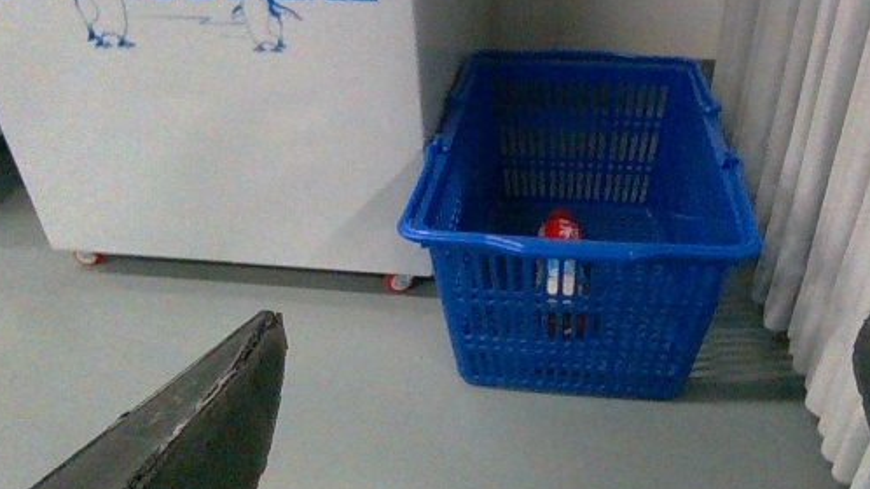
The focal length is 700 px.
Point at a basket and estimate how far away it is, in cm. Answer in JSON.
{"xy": [474, 247], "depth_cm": 67.0}
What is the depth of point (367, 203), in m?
0.844
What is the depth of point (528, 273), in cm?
71.2
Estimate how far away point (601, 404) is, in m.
0.799
